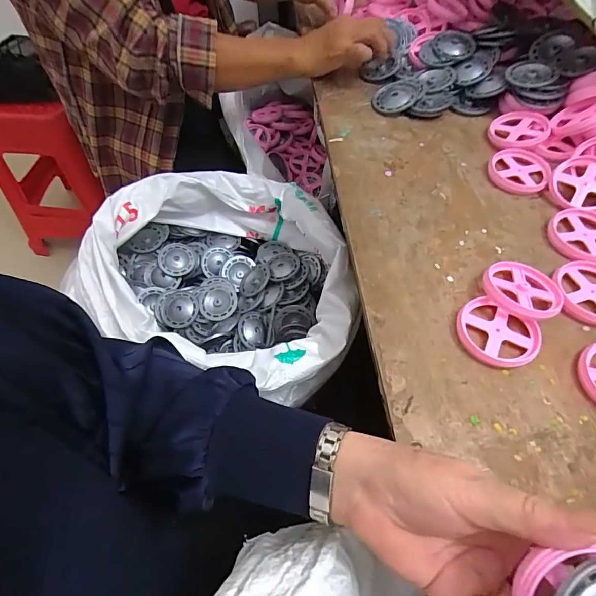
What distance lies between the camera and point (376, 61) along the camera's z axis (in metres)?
0.612

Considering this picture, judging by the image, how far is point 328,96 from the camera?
1.800 feet

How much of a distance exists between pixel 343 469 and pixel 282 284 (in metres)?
0.368

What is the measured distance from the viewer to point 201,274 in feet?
2.071

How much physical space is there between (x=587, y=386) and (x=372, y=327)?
170 mm

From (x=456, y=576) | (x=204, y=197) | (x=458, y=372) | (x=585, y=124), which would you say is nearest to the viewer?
(x=456, y=576)

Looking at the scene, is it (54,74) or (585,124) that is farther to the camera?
(54,74)

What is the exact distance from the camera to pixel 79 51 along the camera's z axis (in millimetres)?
551

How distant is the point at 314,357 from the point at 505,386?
17.3cm

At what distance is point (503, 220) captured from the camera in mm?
433

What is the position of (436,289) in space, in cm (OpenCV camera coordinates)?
(12.9, -0.9, 38.4)

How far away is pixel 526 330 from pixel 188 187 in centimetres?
48.6

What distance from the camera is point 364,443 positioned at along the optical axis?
26.0cm

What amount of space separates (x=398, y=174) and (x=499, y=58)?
260 millimetres

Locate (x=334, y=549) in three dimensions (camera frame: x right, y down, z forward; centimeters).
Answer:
(2.4, 17.0, 28.2)

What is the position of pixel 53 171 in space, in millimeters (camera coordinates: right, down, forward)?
(-635, -331, 989)

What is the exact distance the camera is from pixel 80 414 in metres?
0.258

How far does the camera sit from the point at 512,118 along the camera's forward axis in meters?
0.512

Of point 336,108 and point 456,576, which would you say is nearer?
point 456,576

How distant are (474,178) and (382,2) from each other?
45.5 cm

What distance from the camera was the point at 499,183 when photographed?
0.463m

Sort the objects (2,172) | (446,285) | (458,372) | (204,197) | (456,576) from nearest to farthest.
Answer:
(456,576), (458,372), (446,285), (204,197), (2,172)

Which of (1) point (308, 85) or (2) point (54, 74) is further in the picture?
(1) point (308, 85)
